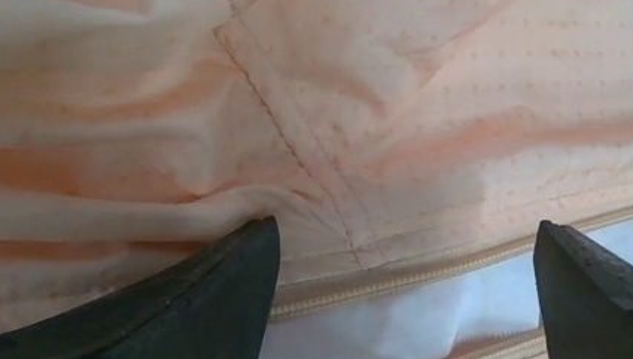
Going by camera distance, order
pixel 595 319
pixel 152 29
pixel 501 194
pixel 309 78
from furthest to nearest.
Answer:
pixel 501 194 > pixel 309 78 > pixel 152 29 > pixel 595 319

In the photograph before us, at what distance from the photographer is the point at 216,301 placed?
0.115 m

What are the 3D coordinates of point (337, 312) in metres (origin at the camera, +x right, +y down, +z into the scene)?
(0.005, 0.031, 0.152)

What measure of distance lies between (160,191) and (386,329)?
6.5cm

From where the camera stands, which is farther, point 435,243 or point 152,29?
point 435,243

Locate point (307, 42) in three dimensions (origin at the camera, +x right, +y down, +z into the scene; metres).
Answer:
(-0.001, -0.030, 0.141)

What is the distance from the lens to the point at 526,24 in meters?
0.178

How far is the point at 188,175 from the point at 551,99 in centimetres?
11.0

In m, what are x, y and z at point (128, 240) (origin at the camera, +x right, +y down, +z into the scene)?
(-0.036, 0.012, 0.132)

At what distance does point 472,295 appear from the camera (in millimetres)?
173

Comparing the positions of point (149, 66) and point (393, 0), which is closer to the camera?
point (149, 66)

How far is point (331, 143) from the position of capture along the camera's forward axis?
150 millimetres

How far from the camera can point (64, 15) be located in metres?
0.114

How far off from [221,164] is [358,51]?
4.1cm

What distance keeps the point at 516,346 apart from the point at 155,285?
113mm

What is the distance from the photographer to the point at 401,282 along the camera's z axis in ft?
0.523

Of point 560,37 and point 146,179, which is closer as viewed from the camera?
point 146,179

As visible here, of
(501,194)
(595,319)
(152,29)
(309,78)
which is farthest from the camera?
(501,194)

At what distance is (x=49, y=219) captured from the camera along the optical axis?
0.125 m

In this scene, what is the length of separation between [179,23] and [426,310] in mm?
93

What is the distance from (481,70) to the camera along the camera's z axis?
0.560 ft

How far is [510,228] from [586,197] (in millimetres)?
32

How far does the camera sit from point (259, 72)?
0.453 ft
